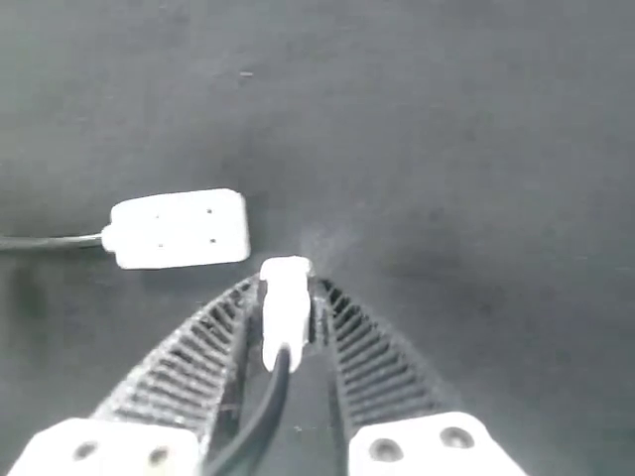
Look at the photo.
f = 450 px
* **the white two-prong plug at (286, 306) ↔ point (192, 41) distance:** 149 mm
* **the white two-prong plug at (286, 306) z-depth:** 117 mm
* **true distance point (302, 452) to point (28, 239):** 155 mm
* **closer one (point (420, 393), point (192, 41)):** point (420, 393)
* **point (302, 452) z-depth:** 189 mm
